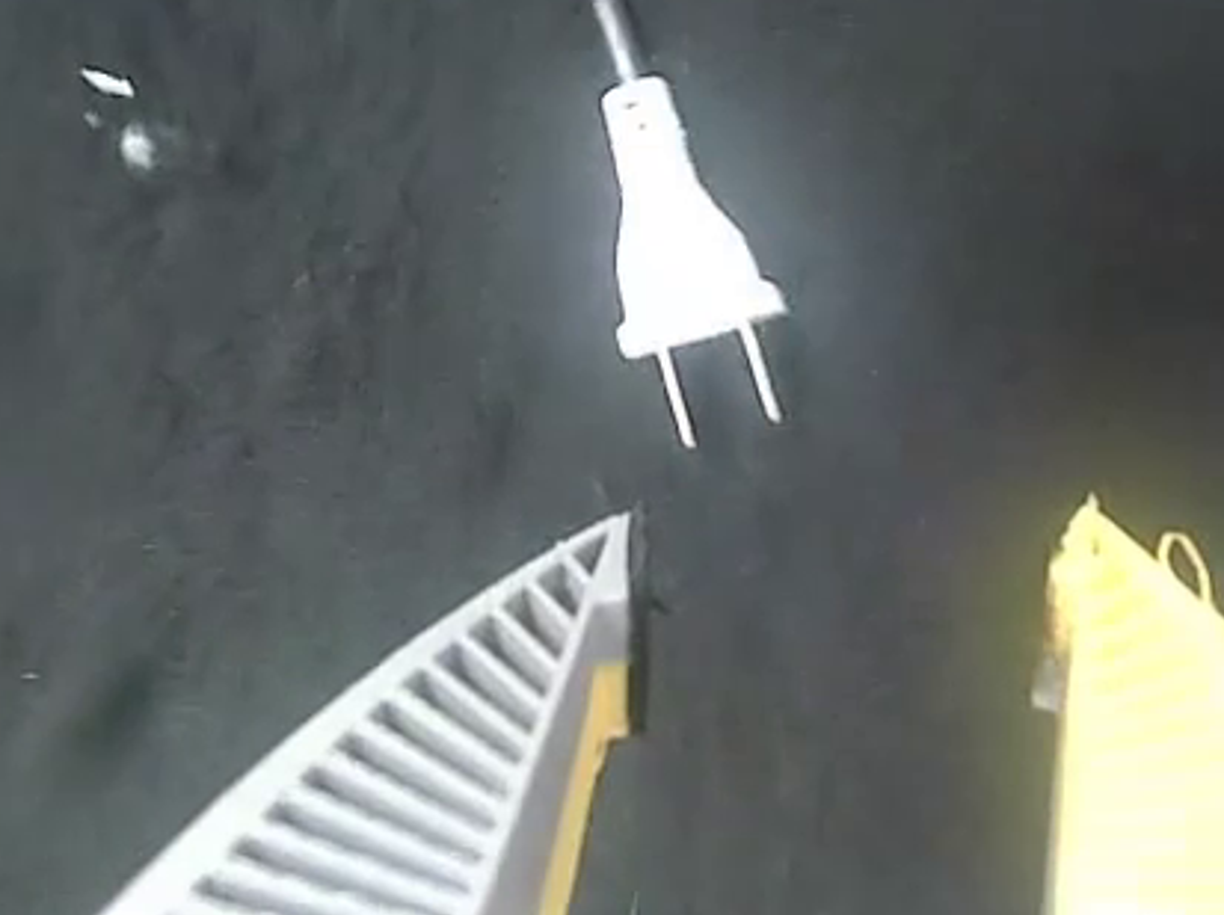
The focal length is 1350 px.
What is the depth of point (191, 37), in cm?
20.9
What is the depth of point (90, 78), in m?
0.21
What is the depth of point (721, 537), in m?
0.20
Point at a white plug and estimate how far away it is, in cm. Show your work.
Location: (692, 279)
Edges: (621, 295), (738, 232)
Apparent size = sqrt((738 - 621)^2 + (295 - 232)^2) = 133 px
Physical size ≈ 2.0 cm
Distance from the camera = focal length * physical size / apparent size = 1350 * 2.0 / 133 = 20.3 cm
